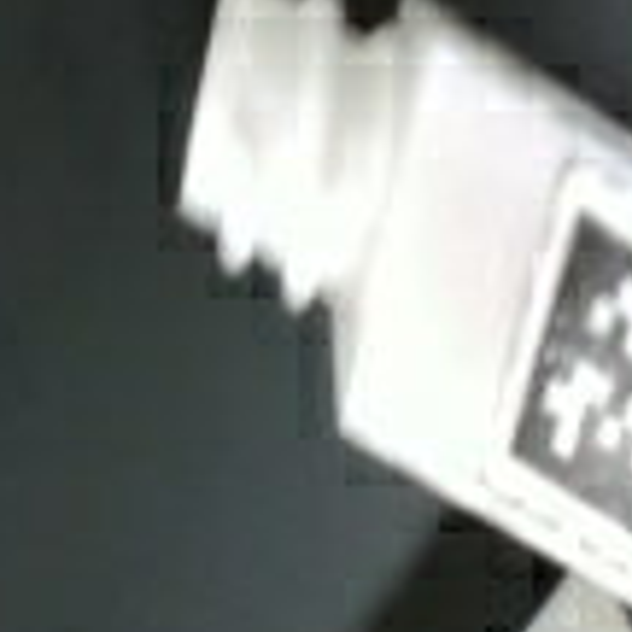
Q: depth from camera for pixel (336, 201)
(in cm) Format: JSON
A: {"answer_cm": 12.1}
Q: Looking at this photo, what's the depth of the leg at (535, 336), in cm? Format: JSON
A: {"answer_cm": 12.1}
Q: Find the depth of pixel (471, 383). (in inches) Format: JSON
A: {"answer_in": 4.8}
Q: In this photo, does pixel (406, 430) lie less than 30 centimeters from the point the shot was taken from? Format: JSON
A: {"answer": true}
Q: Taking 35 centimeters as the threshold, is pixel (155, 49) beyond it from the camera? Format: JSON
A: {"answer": false}
